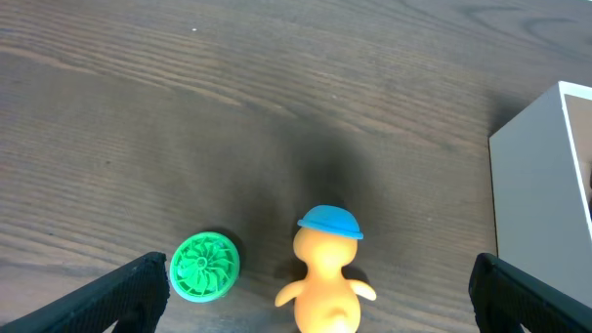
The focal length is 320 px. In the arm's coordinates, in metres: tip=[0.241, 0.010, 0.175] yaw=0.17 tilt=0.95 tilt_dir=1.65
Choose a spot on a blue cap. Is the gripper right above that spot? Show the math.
Blue cap: pixel (326, 219)
Spot straight below the gripper: (283, 302)
Gap right in the picture ≈ 0.030 m
Gap up in the picture ≈ 0.060 m
Picture right, in the arm's axes = (cos(yaw), sin(yaw)) = (cos(0.17), sin(0.17)) = (0.986, 0.169)
Picture up, in the arm's axes = (-sin(yaw), cos(yaw)) = (-0.169, 0.986)
Move = gap right × picture right + gap up × picture up = 0.030 × (0.986, 0.169) + 0.060 × (-0.169, 0.986) = (0.019, 0.064) m
Target = tip + move = (0.241, 0.010) + (0.019, 0.064) = (0.260, 0.074) m
Distance to move = √(0.019² + 0.064²) = 0.067 m
Lined up (within 0.02 m)? 0.067 ≥ 0.02, so no
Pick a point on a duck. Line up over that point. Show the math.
Duck: pixel (324, 293)
Spot straight below the gripper: (283, 302)
Gap right in the picture ≈ 0.028 m
Gap up in the picture ≈ 0.006 m
Picture right, in the arm's axes = (cos(yaw), sin(yaw)) = (cos(0.17), sin(0.17)) = (0.986, 0.169)
Picture up, in the arm's axes = (-sin(yaw), cos(yaw)) = (-0.169, 0.986)
Move = gap right × picture right + gap up × picture up = 0.028 × (0.986, 0.169) + 0.006 × (-0.169, 0.986) = (0.027, 0.011) m
Target = tip + move = (0.241, 0.010) + (0.027, 0.011) = (0.268, 0.021) m
Distance to move = √(0.027² + 0.011²) = 0.029 m
Already lined up (within 0.02 m)? 0.029 ≥ 0.02, so no
